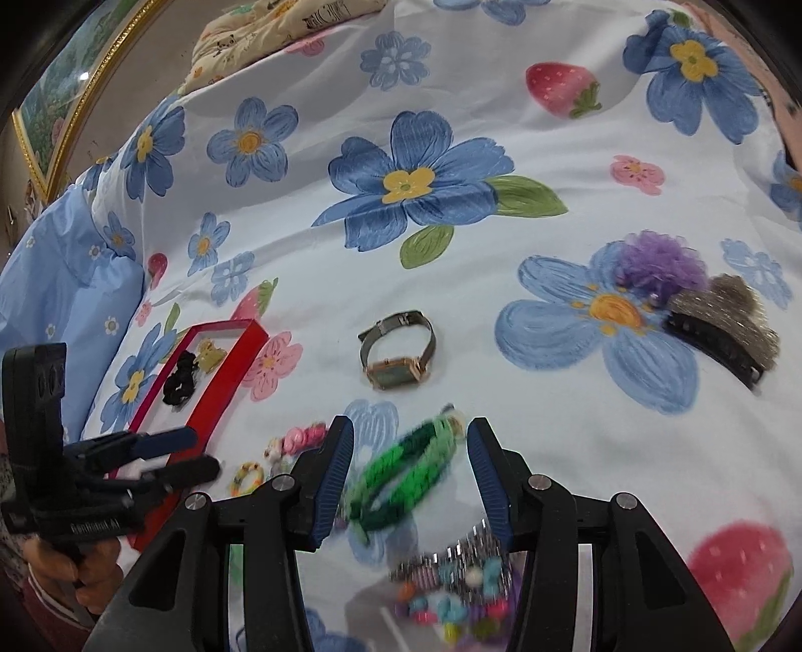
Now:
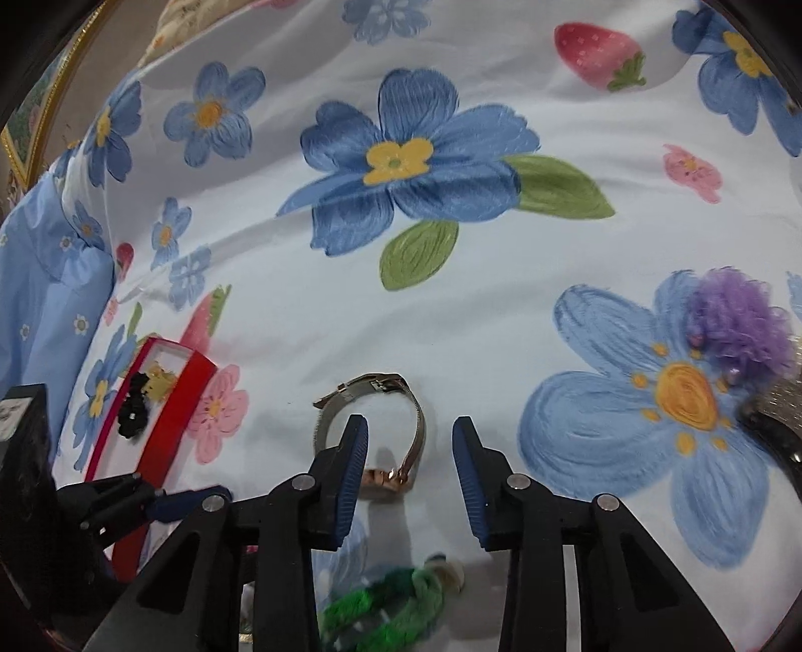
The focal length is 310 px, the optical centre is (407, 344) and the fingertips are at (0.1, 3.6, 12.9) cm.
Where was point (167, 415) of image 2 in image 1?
[218, 378]
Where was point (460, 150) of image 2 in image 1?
[454, 175]
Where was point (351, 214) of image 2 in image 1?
[375, 223]
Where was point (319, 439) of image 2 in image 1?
[362, 359]
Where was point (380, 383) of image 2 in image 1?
[405, 318]
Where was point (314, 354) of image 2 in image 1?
[355, 310]
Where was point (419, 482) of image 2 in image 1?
[434, 372]
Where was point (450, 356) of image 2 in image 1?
[450, 300]
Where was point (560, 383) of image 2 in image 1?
[519, 304]
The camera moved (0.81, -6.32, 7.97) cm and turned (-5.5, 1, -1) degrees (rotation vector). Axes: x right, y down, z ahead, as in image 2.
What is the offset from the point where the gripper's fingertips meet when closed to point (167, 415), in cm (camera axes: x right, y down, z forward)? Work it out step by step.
In image 1: (218, 378)
Lens distortion: too large to triangulate
Estimated depth ≈ 18.9 cm
Right of the camera ≈ -19.4 cm
Down from the camera ≈ 5.8 cm
From the fingertips = (right, down, depth) − fingertips = (-19.4, 5.8, 18.9) − (0.1, 3.6, 12.9) = (-19.5, 2.2, 6.0) cm
Would closing now pinch that exact spot? no
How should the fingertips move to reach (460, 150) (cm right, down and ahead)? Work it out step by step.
In image 1: (454, 175)
Lens distortion: too large to triangulate
Estimated depth ≈ 25.7 cm
Right of the camera ≈ 5.2 cm
Down from the camera ≈ -19.0 cm
From the fingertips = (right, down, depth) − fingertips = (5.2, -19.0, 25.7) − (0.1, 3.6, 12.9) = (5.1, -22.6, 12.8) cm
Would closing now pinch that exact spot? no
